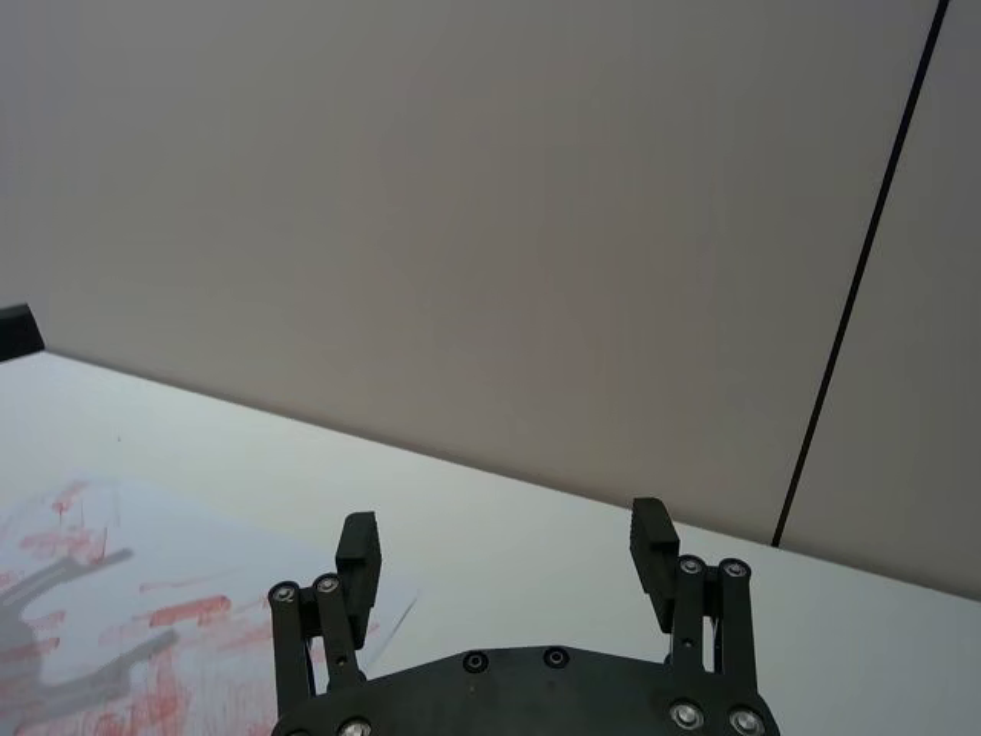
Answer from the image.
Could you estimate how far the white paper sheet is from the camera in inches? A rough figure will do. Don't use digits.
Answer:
Thirteen inches.
